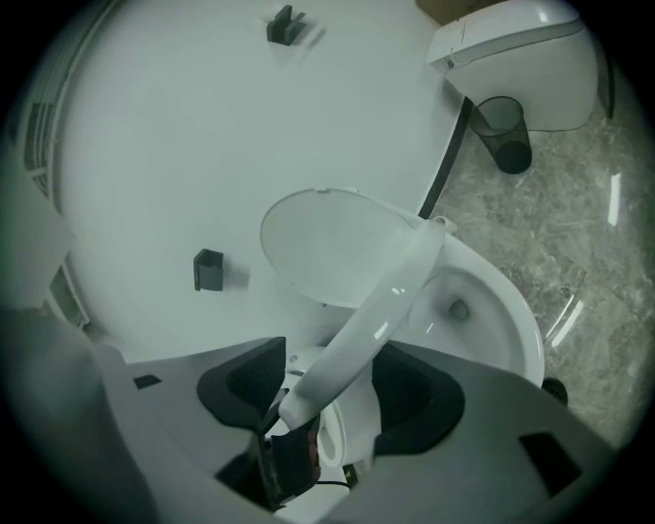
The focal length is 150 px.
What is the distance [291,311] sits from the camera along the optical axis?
0.90 m

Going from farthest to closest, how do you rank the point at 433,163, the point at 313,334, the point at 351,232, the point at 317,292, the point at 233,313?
the point at 313,334 → the point at 233,313 → the point at 433,163 → the point at 317,292 → the point at 351,232

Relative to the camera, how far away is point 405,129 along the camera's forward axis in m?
0.56

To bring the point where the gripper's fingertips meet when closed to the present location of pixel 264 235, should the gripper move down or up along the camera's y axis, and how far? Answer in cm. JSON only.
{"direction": "up", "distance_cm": 13.1}

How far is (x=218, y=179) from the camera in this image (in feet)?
1.65

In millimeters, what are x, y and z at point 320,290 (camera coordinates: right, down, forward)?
(-26, 87, 496)

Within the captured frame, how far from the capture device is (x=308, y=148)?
53.5 centimetres

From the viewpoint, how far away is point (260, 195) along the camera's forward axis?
580 mm

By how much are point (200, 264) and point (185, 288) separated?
29.9 centimetres

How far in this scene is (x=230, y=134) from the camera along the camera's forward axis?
17.03 inches

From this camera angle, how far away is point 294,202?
0.38m

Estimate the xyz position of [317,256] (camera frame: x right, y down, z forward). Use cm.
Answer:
(-3.2, -2.0, 44.9)

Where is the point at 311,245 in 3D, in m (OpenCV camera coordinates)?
(-0.049, -0.052, 0.433)

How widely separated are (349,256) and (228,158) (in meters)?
0.60

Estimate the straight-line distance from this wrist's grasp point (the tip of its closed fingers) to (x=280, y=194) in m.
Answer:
0.63

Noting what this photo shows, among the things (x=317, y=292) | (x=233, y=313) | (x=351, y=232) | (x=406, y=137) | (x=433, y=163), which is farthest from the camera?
(x=233, y=313)

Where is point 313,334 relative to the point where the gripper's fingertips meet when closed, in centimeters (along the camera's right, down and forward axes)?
(-10.3, 45.9, 94.8)

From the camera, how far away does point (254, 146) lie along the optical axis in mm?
482

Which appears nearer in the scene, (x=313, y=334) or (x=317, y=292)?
(x=317, y=292)

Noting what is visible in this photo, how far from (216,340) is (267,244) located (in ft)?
3.18

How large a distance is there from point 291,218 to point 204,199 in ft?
1.53

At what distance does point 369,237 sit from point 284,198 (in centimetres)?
25.7

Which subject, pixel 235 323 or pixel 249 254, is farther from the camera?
pixel 235 323

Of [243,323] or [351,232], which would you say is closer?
[351,232]

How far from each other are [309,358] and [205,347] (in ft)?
2.81

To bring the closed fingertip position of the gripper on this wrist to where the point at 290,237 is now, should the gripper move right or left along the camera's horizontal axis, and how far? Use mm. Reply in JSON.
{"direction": "left", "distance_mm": 102}

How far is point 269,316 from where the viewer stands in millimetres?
886
